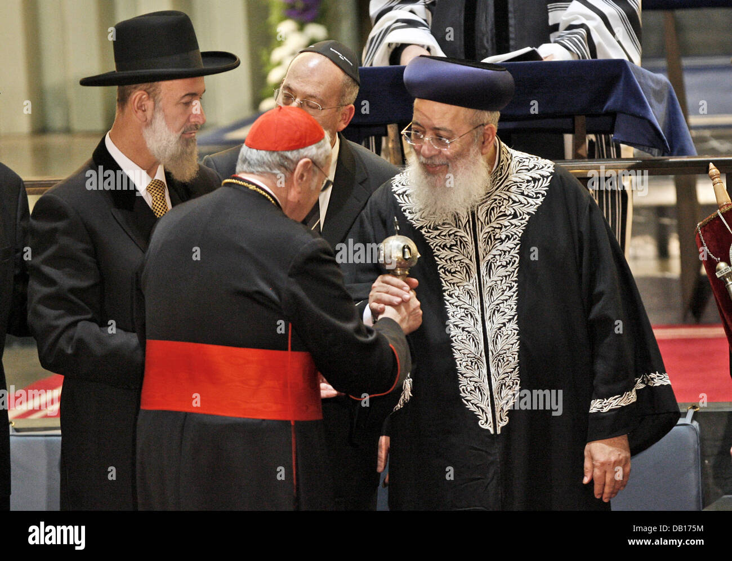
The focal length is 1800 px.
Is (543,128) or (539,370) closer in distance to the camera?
(539,370)

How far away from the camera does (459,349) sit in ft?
17.2

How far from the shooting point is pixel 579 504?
17.1ft

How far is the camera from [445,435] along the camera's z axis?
5.22m

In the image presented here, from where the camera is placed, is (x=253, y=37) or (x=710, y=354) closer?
(x=710, y=354)

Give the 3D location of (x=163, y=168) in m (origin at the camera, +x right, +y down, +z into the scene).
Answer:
(-0.60, -0.33, 5.33)

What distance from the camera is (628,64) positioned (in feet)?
20.6

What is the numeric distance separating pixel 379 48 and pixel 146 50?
201 centimetres

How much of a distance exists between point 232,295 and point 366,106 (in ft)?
7.97

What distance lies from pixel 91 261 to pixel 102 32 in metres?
12.8

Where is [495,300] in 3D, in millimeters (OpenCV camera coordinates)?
(376, 58, 5250)

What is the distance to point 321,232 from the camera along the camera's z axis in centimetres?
592

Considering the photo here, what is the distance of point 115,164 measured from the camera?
5102 millimetres

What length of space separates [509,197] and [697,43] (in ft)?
52.8

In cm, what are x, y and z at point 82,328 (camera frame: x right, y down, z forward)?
(-75, 13, 477)

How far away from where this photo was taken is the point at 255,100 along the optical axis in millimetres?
18594

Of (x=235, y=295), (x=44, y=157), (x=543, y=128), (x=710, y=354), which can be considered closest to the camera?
(x=235, y=295)

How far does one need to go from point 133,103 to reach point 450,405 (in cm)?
126

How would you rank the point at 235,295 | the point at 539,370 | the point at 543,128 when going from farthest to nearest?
the point at 543,128
the point at 539,370
the point at 235,295

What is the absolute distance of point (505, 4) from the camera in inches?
287

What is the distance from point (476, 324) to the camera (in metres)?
5.25

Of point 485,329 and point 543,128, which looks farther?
point 543,128
